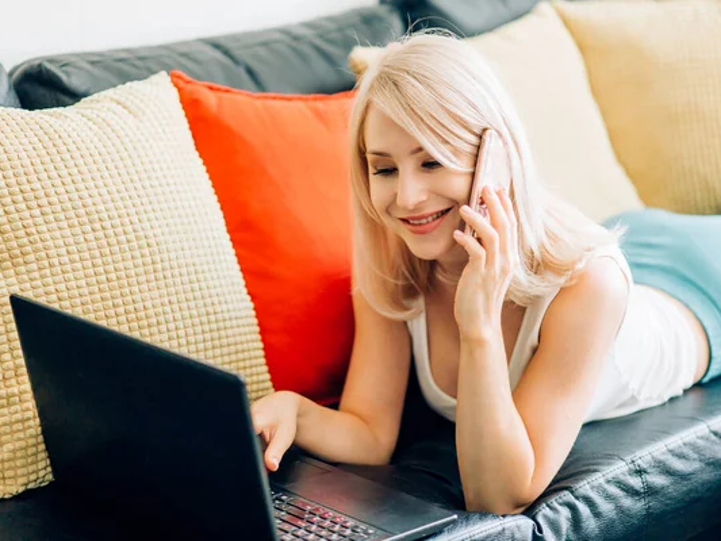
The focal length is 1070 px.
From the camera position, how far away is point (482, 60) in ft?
4.68

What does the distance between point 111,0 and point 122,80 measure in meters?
0.27

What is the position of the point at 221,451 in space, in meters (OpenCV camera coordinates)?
(-0.13, 0.17, 1.00)

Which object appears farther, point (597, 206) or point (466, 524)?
point (597, 206)

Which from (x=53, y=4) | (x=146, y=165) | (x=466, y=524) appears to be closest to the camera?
(x=466, y=524)

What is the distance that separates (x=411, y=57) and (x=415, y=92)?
67 mm

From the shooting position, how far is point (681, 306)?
5.89 ft

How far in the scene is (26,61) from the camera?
1666 millimetres

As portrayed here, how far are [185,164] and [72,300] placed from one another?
0.27 m

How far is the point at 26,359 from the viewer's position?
1254mm

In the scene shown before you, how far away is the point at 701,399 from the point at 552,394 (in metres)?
0.37

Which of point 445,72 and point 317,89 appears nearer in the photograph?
point 445,72

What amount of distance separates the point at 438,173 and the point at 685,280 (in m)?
0.68

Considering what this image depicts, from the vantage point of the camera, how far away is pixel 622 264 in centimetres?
148

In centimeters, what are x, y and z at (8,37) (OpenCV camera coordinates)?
(-57, -38, 174)

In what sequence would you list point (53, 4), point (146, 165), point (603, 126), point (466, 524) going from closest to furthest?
point (466, 524), point (146, 165), point (53, 4), point (603, 126)

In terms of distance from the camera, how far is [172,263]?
56.3 inches

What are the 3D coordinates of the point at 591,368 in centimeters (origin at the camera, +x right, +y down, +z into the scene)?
(30, 13, 140)

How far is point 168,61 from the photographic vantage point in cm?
173

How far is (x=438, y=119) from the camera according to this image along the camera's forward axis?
133 centimetres

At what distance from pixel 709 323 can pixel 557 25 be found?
2.48 feet

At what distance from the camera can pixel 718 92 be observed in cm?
217

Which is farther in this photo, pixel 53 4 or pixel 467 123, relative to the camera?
pixel 53 4
